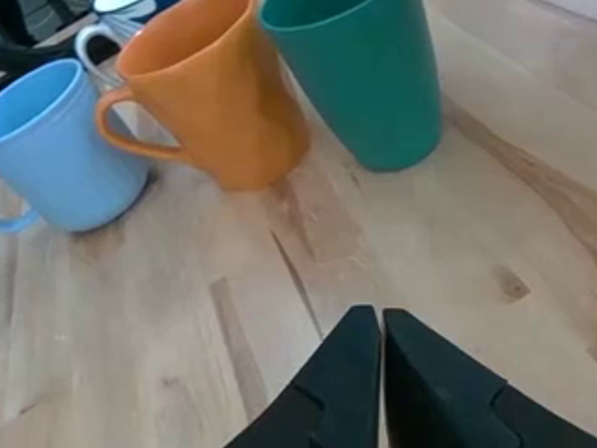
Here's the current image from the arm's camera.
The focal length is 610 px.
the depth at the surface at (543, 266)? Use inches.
Roughly 10.1 in from the viewpoint.
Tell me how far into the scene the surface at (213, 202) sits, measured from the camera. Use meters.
Its depth is about 0.394 m.
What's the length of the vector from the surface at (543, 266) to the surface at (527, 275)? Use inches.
About 0.3 in.
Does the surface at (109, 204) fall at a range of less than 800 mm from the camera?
yep
